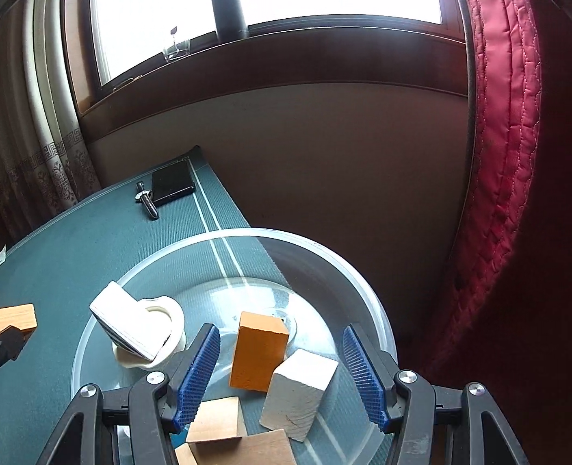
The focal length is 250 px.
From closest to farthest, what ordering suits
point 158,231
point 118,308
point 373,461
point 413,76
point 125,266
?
point 373,461 < point 118,308 < point 125,266 < point 158,231 < point 413,76

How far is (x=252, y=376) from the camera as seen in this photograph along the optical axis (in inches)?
5.16

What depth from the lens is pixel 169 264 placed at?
21.1 centimetres

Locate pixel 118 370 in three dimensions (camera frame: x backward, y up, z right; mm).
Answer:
(-144, -106, -136)

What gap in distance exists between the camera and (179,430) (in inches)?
2.10

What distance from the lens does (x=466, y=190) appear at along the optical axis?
0.34 meters

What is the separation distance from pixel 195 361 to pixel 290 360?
0.07 m

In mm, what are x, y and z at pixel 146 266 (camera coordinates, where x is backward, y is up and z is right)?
(-199, -28, -125)

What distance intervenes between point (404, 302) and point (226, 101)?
0.70 metres

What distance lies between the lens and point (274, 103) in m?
0.45

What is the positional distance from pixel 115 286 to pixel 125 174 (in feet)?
2.20

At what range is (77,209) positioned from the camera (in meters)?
0.44

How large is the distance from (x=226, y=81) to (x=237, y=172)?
0.22 meters

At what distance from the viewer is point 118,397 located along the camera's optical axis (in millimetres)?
58

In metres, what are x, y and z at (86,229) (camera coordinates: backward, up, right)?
(-0.351, 0.018, -0.362)

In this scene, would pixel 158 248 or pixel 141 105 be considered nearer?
pixel 158 248

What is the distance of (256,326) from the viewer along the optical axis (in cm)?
14.1

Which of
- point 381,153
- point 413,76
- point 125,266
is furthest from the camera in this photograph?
point 381,153

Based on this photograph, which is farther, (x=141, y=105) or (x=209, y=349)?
(x=141, y=105)

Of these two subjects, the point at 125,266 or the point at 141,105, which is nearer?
the point at 125,266

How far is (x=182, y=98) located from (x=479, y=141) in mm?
581

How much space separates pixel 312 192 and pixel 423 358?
45.0cm

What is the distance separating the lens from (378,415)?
0.06 meters
